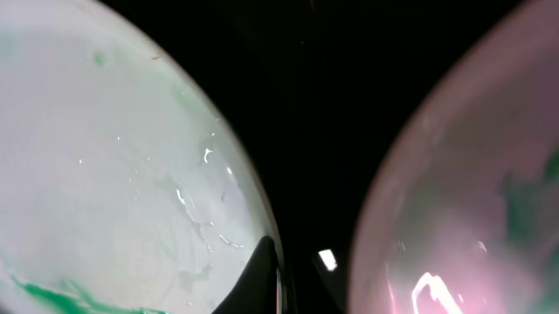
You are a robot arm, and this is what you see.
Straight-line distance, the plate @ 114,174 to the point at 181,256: 4 cm.
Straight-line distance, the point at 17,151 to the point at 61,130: 3 cm.
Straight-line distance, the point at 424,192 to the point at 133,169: 11 cm.
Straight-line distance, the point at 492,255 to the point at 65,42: 16 cm.
